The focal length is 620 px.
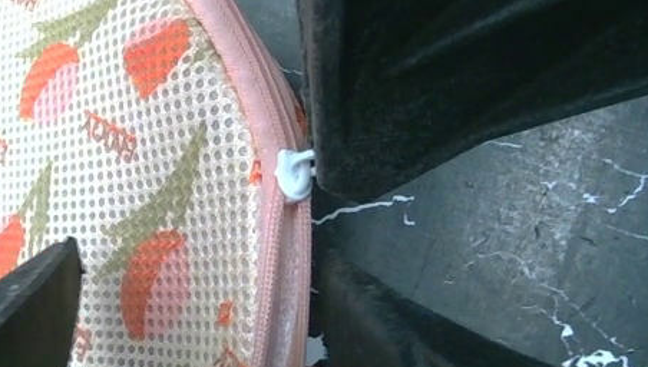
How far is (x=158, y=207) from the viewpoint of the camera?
0.143 meters

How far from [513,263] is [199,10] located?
5.50 inches

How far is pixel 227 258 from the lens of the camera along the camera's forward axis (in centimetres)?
13.1

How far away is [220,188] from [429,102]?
0.177 ft

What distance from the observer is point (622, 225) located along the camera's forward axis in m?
0.222

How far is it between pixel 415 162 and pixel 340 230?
0.118m

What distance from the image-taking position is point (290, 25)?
22.8 cm

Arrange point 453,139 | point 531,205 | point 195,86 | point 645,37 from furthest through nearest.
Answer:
point 531,205 → point 195,86 → point 453,139 → point 645,37

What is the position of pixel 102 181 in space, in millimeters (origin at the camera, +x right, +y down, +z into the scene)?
(-57, -1, 153)

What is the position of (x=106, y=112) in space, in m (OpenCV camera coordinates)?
(-0.056, -0.018, 0.153)

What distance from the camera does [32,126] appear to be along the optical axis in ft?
0.549

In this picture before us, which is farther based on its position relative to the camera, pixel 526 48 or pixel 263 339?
pixel 263 339

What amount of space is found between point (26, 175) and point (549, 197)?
168 mm

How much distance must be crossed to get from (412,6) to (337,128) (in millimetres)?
24

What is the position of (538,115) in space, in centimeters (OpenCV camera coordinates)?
(3.0, -1.0, 9.7)

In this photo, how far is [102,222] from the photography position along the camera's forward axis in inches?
5.98

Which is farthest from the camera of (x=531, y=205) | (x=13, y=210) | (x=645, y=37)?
(x=531, y=205)

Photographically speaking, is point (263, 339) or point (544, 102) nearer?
point (544, 102)

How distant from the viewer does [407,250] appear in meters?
0.224

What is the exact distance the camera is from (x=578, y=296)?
8.71 inches

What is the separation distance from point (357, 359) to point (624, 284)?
5.45 inches

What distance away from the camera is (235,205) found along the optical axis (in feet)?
0.427

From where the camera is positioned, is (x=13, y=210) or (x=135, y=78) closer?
(x=135, y=78)
